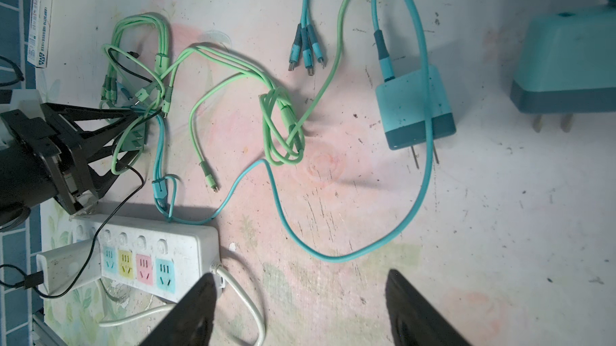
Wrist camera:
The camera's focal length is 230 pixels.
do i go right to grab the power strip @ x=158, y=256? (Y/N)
N

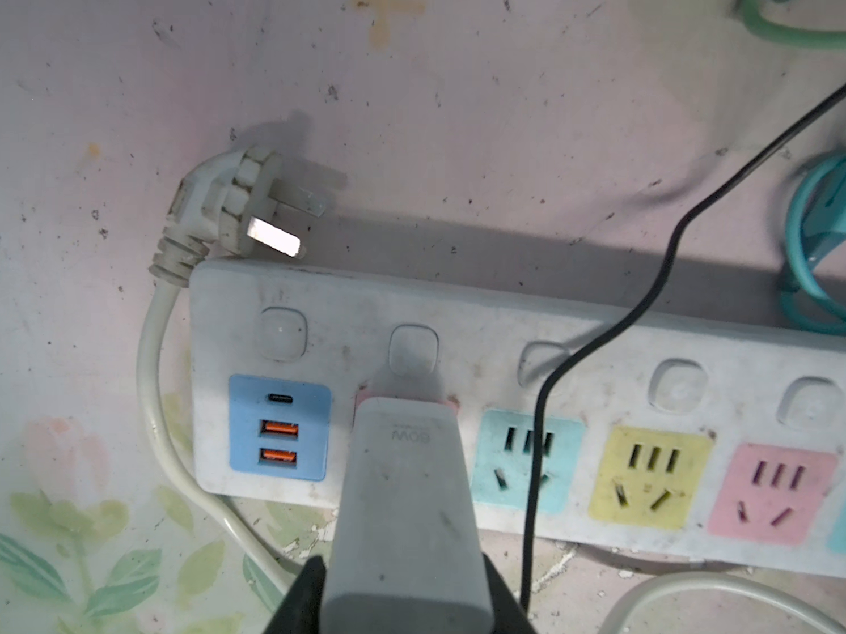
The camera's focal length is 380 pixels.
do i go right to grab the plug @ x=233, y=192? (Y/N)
N

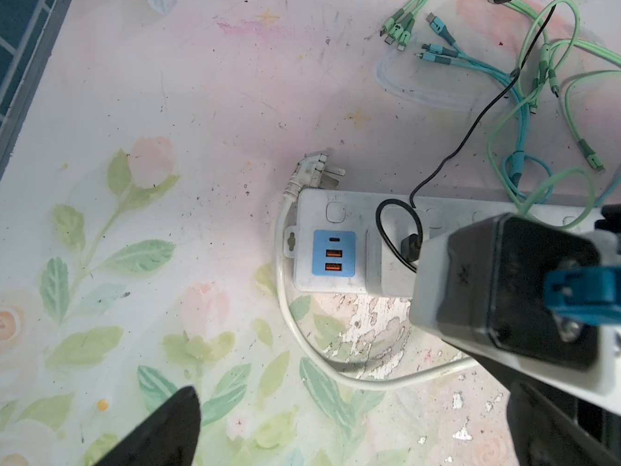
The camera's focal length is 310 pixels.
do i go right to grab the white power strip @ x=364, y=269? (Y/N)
Y

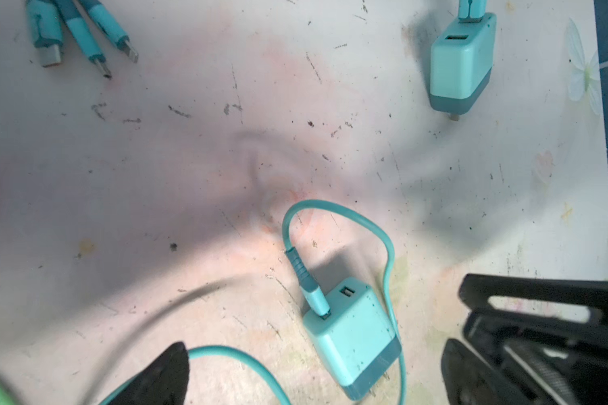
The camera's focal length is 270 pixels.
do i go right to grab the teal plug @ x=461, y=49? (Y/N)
Y

